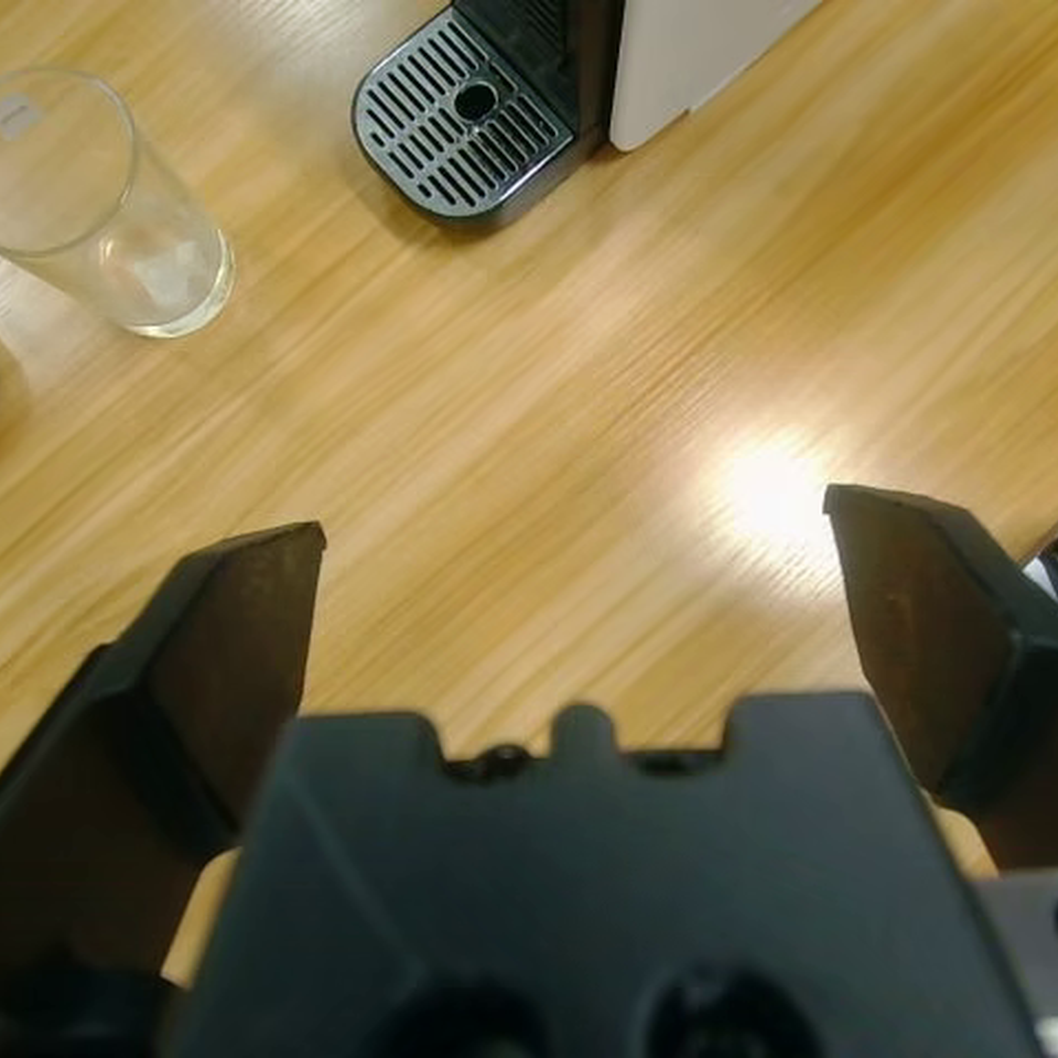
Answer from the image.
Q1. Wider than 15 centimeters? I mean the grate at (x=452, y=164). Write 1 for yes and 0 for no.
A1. 0

